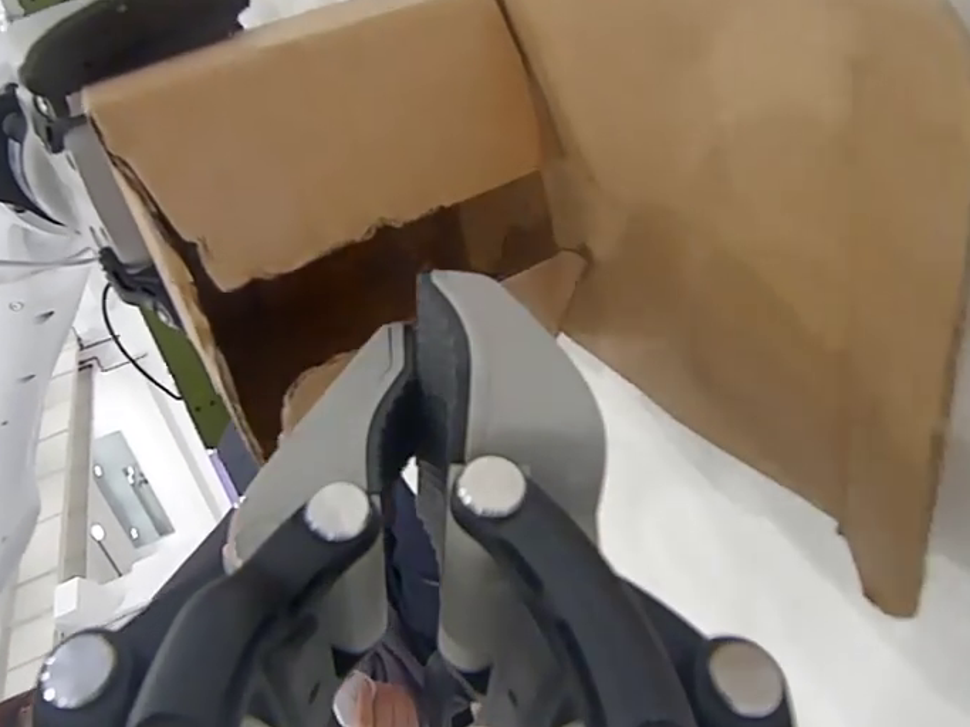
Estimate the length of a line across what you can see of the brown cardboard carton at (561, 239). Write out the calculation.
Actual size ≈ 12.6 cm
Endpoints: (122, 174), (963, 299)
Size in pixels = √((963 - 122)² + (299 - 174)²) = 850 px
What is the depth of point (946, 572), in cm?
8.9
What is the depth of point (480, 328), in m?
0.102
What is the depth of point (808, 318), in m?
0.093
